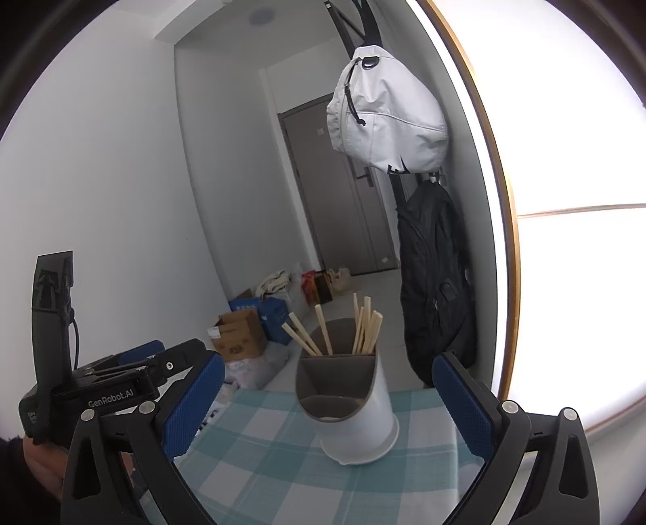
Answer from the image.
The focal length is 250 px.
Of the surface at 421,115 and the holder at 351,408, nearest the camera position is the holder at 351,408.
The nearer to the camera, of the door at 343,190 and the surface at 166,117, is the surface at 166,117.
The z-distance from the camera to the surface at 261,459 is 301 mm.
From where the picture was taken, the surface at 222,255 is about 1520 mm away.
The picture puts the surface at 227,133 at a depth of 1637 mm.
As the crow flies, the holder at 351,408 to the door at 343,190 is 2448 mm.
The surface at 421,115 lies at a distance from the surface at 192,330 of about 1345 mm.
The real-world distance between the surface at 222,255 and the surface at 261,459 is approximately 1427 mm.
